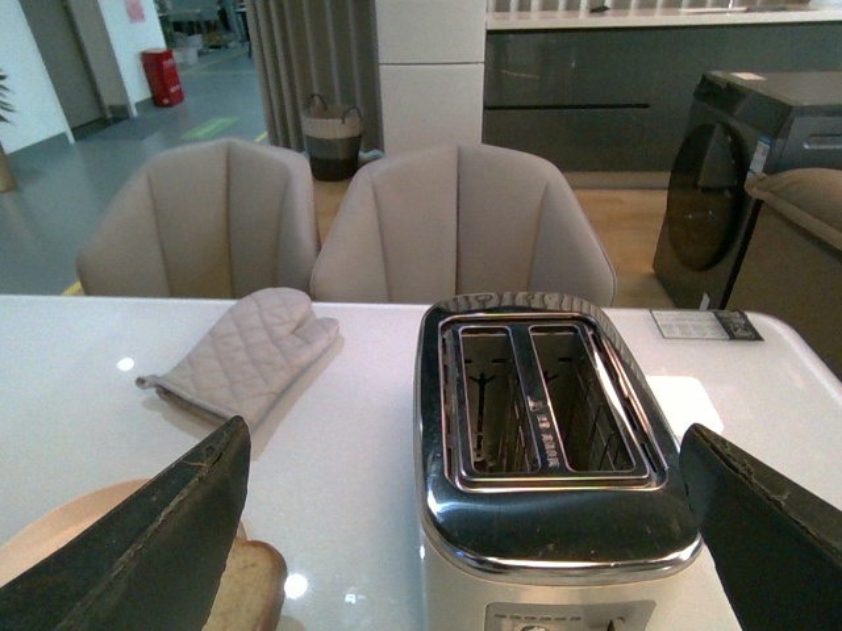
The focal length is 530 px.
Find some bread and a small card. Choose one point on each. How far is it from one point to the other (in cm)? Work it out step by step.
Bread: pixel (250, 597), depth ≈ 35.7 cm
Small card: pixel (676, 325), depth ≈ 74.1 cm
Difference in the image plane ≈ 51.4 cm
Depth difference = 74.1 - 35.7 = 38.4 cm
Total distance = √(difference in the image plane² + depth difference²) = √(51.4² + 38.4²) = 64.2 cm
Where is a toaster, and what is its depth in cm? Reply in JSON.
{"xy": [557, 518], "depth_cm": 25.9}
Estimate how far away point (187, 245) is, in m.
1.012
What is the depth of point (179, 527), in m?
0.074
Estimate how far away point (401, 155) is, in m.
0.916
